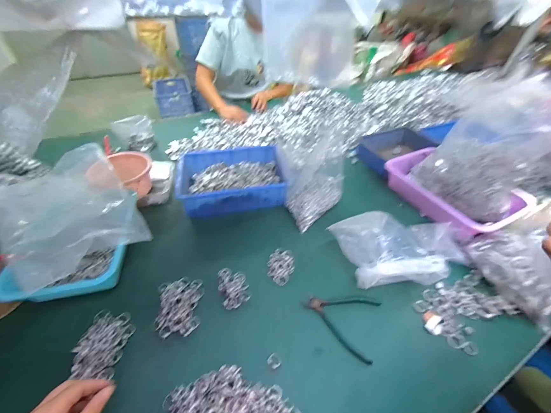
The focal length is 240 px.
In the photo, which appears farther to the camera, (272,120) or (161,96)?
(161,96)

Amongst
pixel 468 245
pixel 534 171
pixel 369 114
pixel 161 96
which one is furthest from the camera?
pixel 161 96

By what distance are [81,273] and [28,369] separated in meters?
0.18

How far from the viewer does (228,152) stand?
0.75 m

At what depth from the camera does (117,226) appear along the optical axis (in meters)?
0.50

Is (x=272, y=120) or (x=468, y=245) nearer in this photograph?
(x=468, y=245)

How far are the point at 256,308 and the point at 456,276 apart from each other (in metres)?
0.43

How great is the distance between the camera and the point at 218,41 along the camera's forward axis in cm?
101.0

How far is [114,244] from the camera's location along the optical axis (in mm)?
504

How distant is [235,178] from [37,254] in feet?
1.42

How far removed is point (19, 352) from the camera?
0.44 meters

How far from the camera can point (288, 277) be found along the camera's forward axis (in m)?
0.51

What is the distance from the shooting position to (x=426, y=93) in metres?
1.10

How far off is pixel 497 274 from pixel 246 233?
0.53 metres

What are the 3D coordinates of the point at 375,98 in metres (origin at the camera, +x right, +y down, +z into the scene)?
(0.484, -0.526, 1.155)

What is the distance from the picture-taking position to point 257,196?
0.62 metres

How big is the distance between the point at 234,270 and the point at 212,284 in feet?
0.18

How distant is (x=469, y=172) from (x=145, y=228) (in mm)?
721

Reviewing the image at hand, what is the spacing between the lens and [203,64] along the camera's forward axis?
105.5cm

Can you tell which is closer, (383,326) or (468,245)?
(383,326)

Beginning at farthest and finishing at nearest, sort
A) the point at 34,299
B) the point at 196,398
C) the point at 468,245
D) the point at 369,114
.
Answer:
the point at 369,114
the point at 468,245
the point at 34,299
the point at 196,398

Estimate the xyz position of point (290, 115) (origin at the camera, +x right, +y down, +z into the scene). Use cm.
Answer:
(5.6, -35.3, 92.4)

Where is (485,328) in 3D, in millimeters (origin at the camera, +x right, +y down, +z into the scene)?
(382, 221, 431)
